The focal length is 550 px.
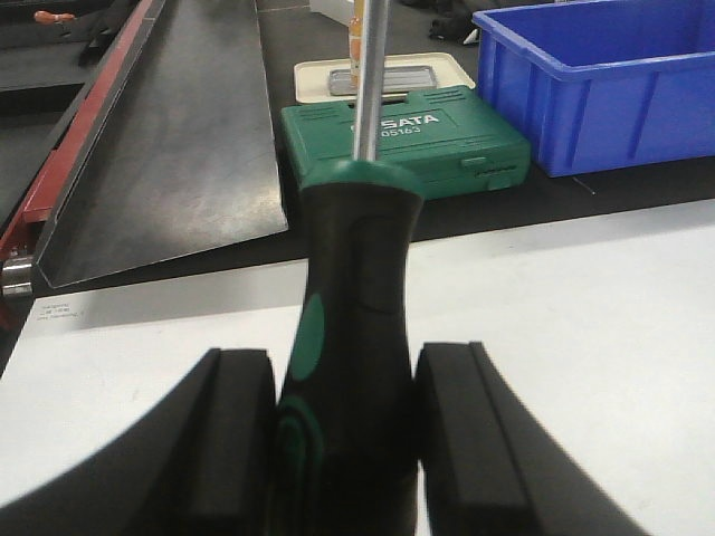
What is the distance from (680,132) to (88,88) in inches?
49.40

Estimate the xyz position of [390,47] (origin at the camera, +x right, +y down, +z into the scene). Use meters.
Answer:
(0.121, -0.521, 1.469)

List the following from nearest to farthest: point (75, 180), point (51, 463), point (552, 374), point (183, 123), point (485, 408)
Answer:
point (485, 408) < point (51, 463) < point (552, 374) < point (75, 180) < point (183, 123)

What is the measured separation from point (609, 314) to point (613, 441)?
0.599 feet

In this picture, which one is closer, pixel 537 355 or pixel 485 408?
pixel 485 408

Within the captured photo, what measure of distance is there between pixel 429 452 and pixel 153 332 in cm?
63.7

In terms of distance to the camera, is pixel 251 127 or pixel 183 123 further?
pixel 183 123

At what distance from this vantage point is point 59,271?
0.693 meters

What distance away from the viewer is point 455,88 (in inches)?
37.93

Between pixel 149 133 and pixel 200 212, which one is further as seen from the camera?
pixel 149 133

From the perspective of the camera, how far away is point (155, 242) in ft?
2.350

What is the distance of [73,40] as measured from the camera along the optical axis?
2013mm

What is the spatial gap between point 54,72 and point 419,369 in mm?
2001

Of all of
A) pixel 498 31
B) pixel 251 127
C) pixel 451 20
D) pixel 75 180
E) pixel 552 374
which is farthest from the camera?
pixel 451 20

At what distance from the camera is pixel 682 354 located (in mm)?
600

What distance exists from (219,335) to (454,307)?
0.942ft

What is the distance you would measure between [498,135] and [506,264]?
19.9cm

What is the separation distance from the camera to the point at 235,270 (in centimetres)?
76.6

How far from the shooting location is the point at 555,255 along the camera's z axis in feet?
2.479

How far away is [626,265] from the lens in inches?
28.71

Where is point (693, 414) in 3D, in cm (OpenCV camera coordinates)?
(33.7, 16.6, 53.8)

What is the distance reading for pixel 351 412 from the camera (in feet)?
0.323

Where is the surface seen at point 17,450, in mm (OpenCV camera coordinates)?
(-322, 204, 546)
